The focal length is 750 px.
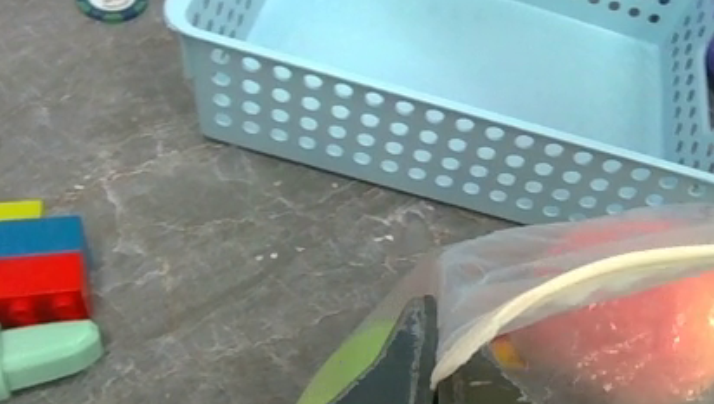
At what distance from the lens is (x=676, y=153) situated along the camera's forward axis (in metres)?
0.432

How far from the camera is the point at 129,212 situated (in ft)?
1.263

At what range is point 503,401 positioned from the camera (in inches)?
3.65

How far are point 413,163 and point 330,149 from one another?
0.044m

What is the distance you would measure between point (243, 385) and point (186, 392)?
2.4 centimetres

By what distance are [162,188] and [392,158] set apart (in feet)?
0.388

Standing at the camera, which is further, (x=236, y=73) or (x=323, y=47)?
(x=323, y=47)

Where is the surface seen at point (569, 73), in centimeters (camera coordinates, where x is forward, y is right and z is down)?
(48.7, 14.1, -8.5)

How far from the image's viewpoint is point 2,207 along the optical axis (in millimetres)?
343

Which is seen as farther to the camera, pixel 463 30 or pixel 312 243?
pixel 463 30

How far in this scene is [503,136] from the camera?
351 mm

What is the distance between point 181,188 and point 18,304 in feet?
0.338

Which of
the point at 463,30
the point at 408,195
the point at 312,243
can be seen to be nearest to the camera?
the point at 312,243

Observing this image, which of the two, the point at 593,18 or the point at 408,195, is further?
the point at 593,18

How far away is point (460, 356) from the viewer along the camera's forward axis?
0.359 ft

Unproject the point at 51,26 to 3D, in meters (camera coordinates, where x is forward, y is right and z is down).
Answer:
(0.451, -0.172, -0.099)

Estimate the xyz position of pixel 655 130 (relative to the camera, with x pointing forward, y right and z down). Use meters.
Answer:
(0.465, 0.193, -0.046)

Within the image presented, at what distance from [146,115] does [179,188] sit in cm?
5.2

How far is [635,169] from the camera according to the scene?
0.345m

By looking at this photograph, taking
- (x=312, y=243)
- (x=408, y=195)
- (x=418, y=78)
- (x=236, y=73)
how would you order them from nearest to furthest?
(x=236, y=73), (x=312, y=243), (x=408, y=195), (x=418, y=78)

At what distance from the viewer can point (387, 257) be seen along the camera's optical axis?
1.274 ft

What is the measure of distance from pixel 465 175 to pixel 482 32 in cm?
15.5

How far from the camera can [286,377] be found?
13.57 inches
